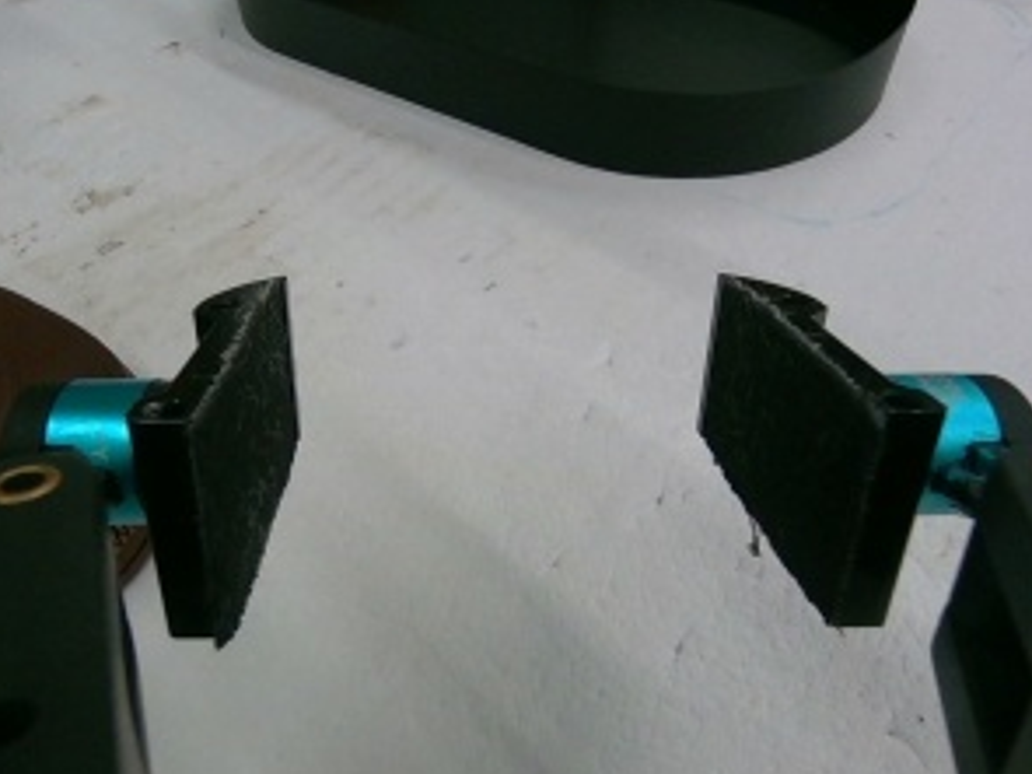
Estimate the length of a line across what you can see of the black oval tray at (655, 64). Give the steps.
Actual size ≈ 20.7 cm
Edge pixels: (316, 64), (890, 64)
Size in pixels = 890 - 316 = 574 px
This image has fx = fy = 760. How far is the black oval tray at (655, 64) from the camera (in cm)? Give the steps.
Depth = focal length · actual size / size in pixels = 760 · 20.7 / 574 = 27.4 cm
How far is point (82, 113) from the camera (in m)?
0.310
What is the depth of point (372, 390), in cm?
19.6
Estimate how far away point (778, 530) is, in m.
0.093
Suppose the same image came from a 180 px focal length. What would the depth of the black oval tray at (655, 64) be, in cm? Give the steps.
Depth = focal length · actual size / size in pixels = 180 · 20.7 / 574 = 6.5 cm
